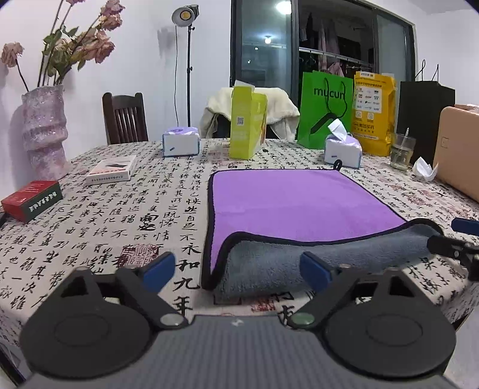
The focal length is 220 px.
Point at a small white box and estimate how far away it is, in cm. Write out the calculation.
Location: (180, 141)
Opposite edges: (162, 142), (200, 140)
Apparent size = √((200 − 162)² + (142 − 140)²) = 38 px
Real size ≈ 10.0 cm
Depth = focal length × real size ÷ apparent size = 220 × 10.0 ÷ 38 = 57.9 cm
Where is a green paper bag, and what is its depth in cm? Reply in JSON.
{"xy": [326, 97], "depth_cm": 64.8}
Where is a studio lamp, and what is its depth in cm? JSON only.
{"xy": [185, 15], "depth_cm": 127.7}
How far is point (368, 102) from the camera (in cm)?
65.0
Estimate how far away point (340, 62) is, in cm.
256.2
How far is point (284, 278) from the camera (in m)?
0.17
